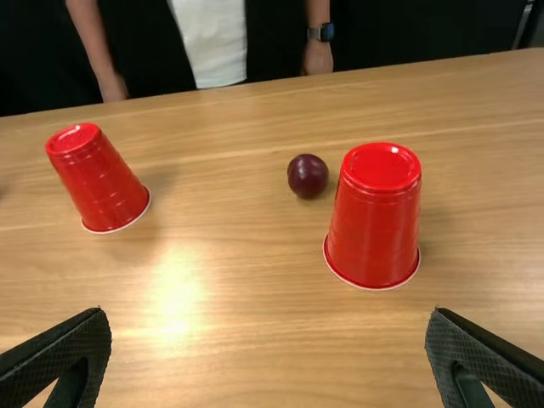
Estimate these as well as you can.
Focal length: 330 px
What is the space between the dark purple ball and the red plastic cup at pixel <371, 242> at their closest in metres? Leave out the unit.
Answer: 0.066
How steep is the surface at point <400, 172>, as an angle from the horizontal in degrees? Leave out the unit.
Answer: 2
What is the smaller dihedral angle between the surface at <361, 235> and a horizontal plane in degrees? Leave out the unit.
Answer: 83
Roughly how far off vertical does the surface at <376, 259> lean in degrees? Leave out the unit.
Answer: 8
